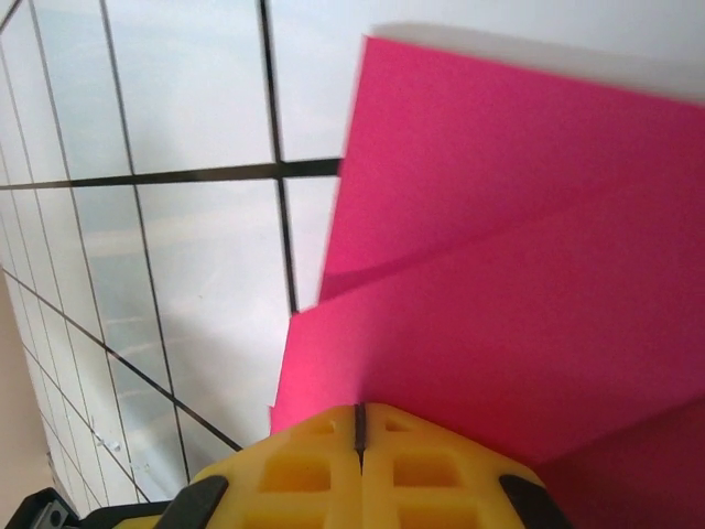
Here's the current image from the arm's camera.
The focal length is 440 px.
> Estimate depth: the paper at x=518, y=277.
6.5 cm
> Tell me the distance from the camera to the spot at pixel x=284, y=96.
10.1 cm
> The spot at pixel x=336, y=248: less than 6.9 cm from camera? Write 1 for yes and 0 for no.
0
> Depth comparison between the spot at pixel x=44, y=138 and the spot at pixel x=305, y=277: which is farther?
the spot at pixel x=44, y=138
